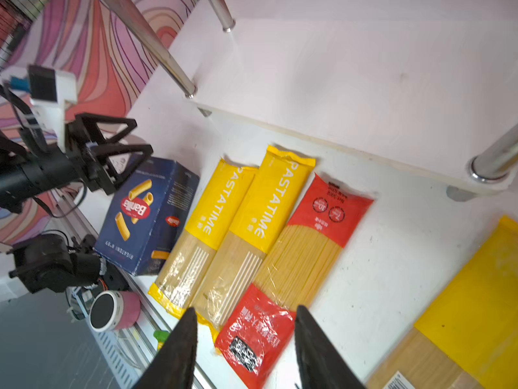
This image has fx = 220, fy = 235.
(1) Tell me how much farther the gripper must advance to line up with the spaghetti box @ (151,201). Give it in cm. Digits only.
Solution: 28.8
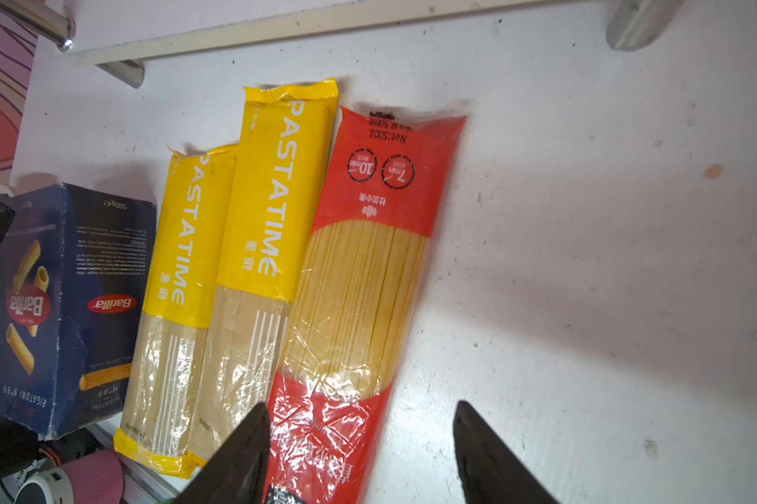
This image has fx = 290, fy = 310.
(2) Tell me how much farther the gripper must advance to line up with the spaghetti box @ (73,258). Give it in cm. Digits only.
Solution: 15.6
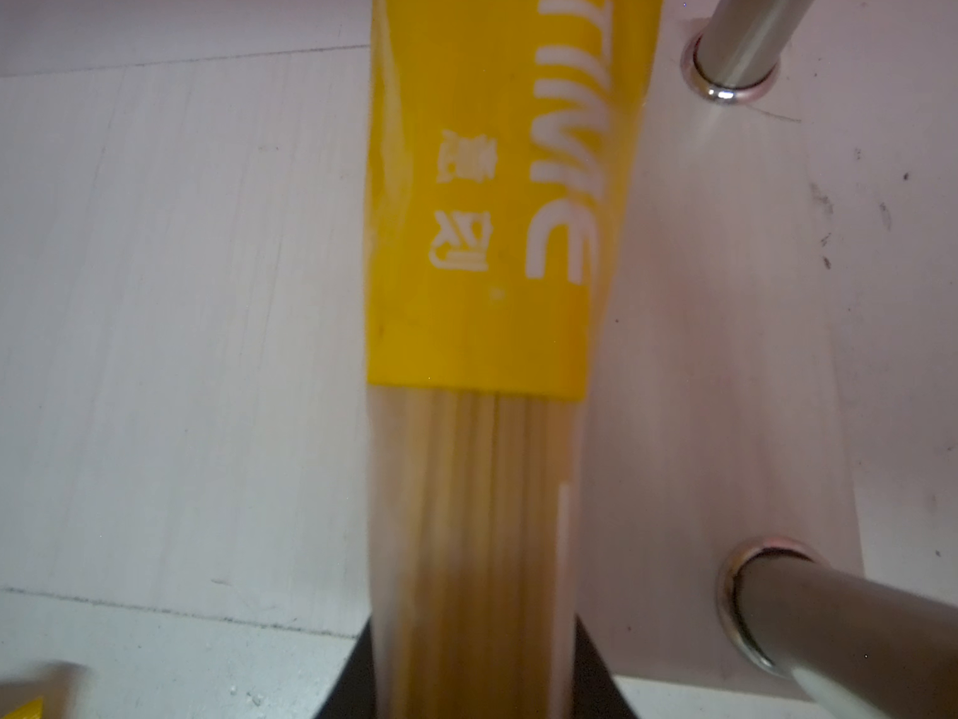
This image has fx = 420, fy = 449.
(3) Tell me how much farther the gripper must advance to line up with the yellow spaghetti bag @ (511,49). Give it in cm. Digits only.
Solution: 1.6
